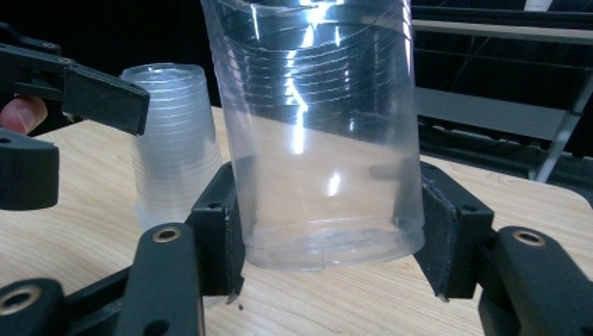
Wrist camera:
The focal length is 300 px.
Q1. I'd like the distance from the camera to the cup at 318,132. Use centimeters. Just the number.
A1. 7.5

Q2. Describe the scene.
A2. A black gripper has its jaws on either side of a clear plastic cup above a light wood-look table. Translucent plastic drinkware stands on the left, near another pair of black jaws and a fingertip. The background is dark, with grey shelf-like surfaces on the right.

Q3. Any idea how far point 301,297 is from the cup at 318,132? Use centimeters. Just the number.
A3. 22.3

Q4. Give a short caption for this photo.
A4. A clear plastic cup sits between black gripper jaws over a light wood-look table.

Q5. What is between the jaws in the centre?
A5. A clear plastic cup

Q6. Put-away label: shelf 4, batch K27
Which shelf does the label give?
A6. The label gives shelf 4.

